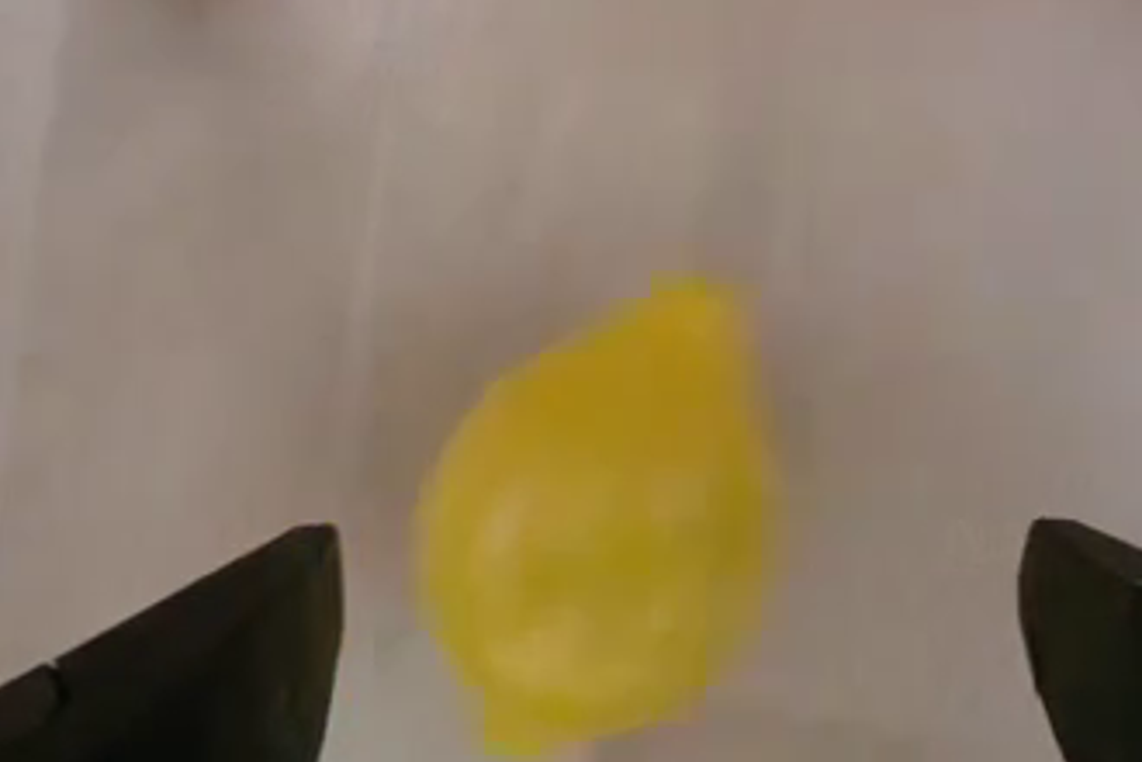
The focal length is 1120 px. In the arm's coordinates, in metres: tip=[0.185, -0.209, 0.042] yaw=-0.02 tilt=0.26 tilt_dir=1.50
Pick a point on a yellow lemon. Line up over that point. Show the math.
Yellow lemon: at (596, 514)
Where the gripper would land: (635, 525)
Offset right in the picture ≈ -0.004 m
Offset up in the picture ≈ 0.001 m
Picture right, in the arm's axes = (cos(yaw), sin(yaw)) = (cos(-0.02), sin(-0.02)) = (1.000, -0.020)
Picture up, in the arm's axes = (-sin(yaw), cos(yaw)) = (0.020, 1.000)
Move = offset right × picture right + offset up × picture up = -0.004 × (1.000, -0.020) + 0.001 × (0.020, 1.000) = (-0.004, 0.001) m
Target = tip + move = (0.185, -0.209) + (-0.004, 0.001) = (0.181, -0.208) m
Distance to move = √((-0.004)² + 0.001²) = 0.004 m
Lined up to begin with (within 0.02 m)? 0.004 < 0.02, so yes
